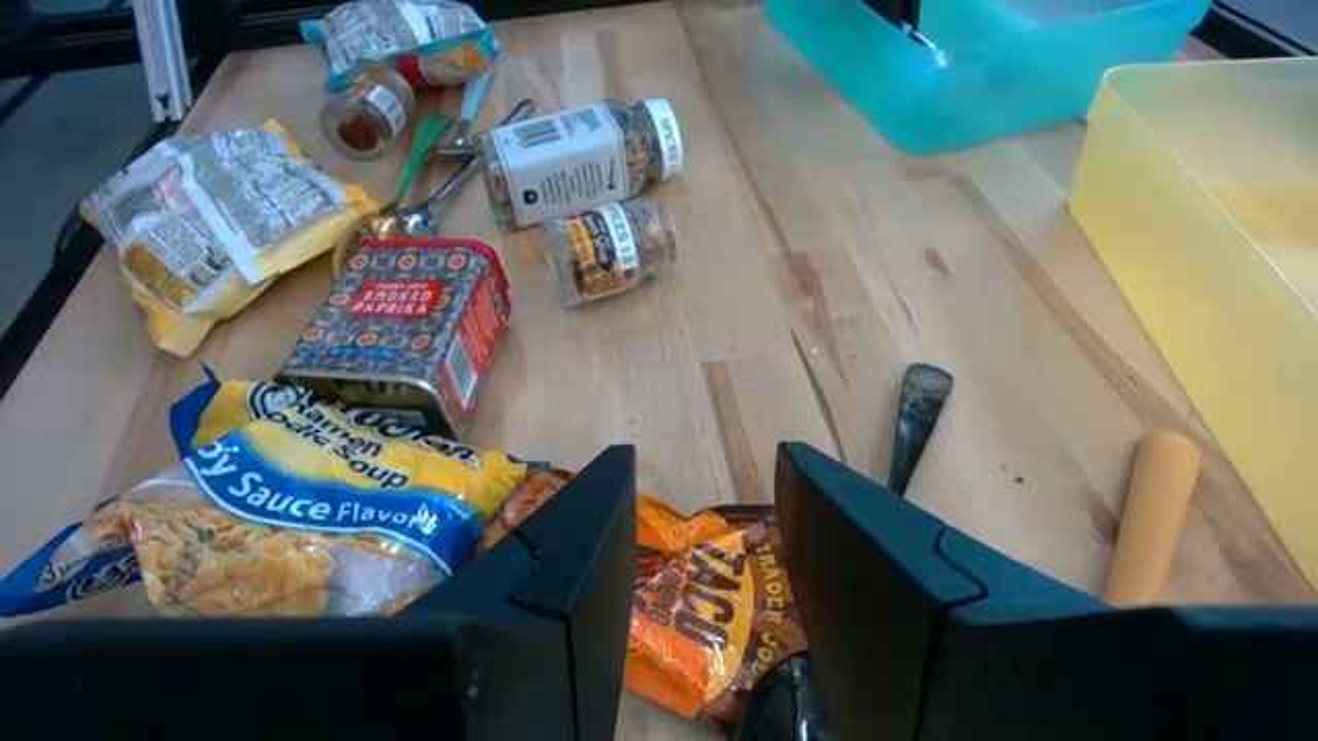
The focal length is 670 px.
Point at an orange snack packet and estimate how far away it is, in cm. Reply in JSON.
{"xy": [715, 624], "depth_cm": 21.0}
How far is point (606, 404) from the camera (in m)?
0.285
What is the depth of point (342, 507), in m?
0.207
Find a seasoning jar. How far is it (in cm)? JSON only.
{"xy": [569, 161], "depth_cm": 34.6}
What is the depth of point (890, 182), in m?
0.380
